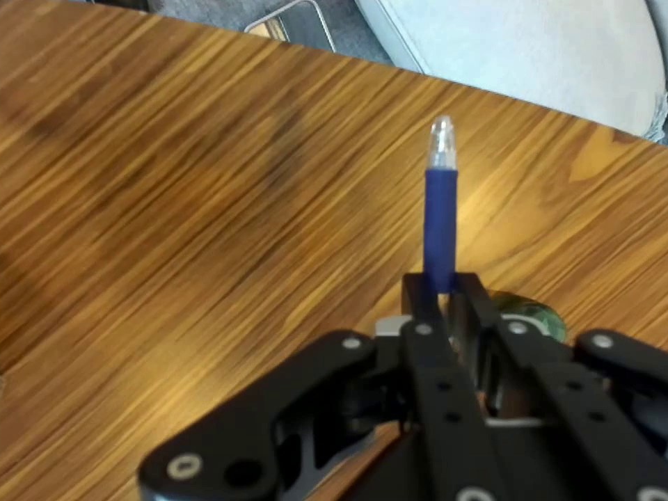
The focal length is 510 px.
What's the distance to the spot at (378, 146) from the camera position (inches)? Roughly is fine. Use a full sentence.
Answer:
The camera is separated from the spot at (378, 146) by 9 in.
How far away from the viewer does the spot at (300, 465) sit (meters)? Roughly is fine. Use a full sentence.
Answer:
The camera sees the spot at (300, 465) at a depth of 0.10 m.
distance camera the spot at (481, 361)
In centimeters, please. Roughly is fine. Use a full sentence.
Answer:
The distance from the camera to the spot at (481, 361) is 13 cm.
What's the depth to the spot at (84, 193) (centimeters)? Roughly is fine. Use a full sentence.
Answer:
The distance between the lens and the spot at (84, 193) is 18 cm.
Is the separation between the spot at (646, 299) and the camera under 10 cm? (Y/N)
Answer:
N
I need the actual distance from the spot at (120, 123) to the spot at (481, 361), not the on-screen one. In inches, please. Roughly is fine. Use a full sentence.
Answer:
The direct distance between the spot at (120, 123) and the spot at (481, 361) works out to 6 in.
